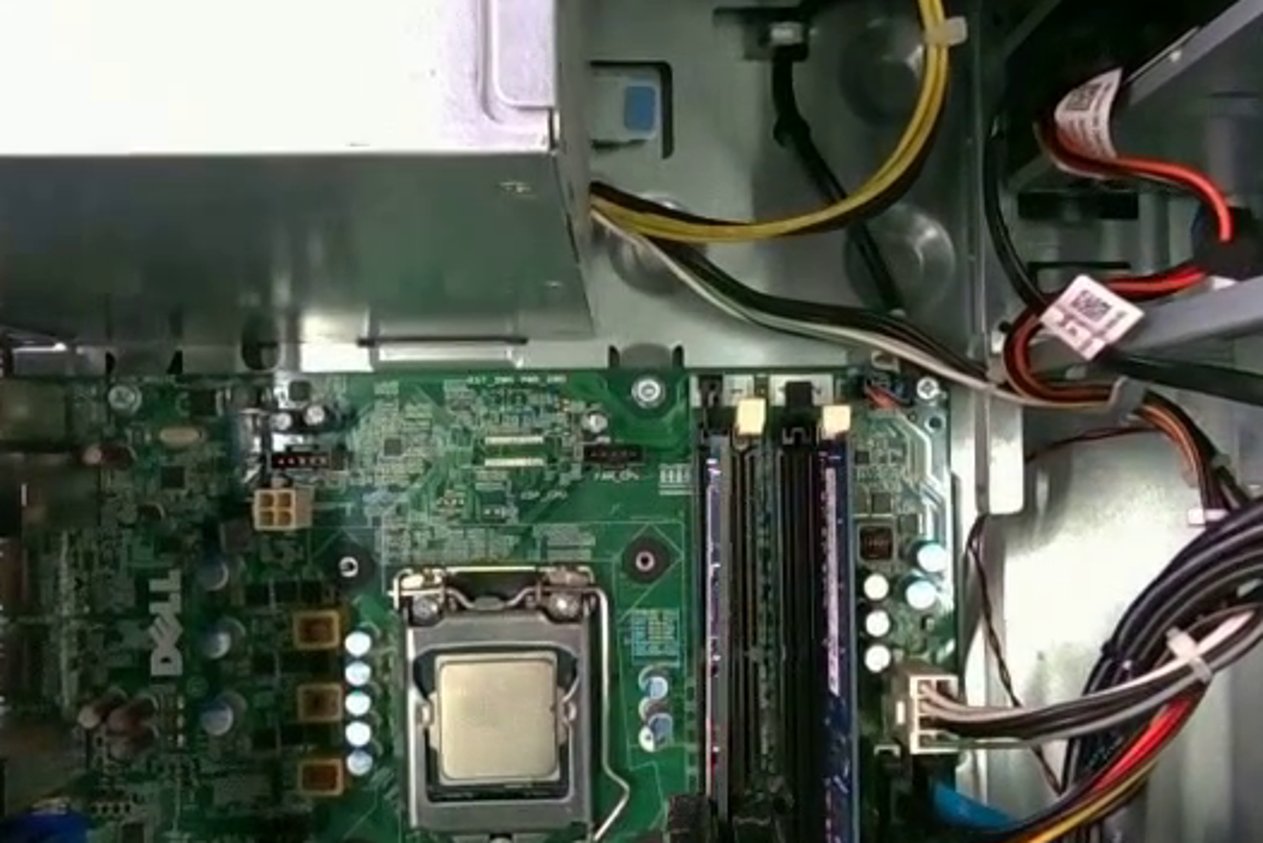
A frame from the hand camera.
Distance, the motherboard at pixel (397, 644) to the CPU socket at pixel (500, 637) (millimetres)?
27 mm
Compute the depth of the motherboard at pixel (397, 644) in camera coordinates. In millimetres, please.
240 mm
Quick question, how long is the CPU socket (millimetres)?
65 mm
